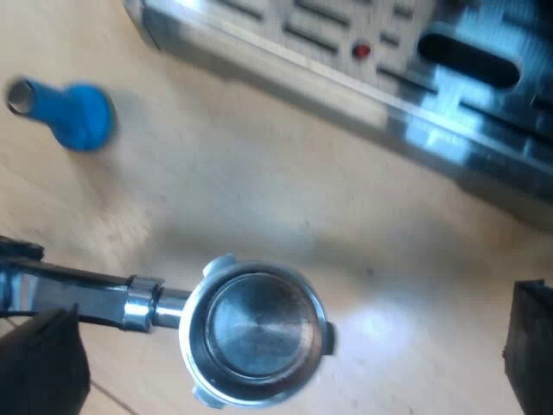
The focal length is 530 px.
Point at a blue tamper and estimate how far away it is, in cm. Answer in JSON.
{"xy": [73, 112], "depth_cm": 36.9}
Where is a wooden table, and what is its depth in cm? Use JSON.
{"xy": [259, 181], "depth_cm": 36.1}
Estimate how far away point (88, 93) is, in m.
0.372
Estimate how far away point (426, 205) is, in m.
0.332
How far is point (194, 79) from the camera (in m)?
0.373
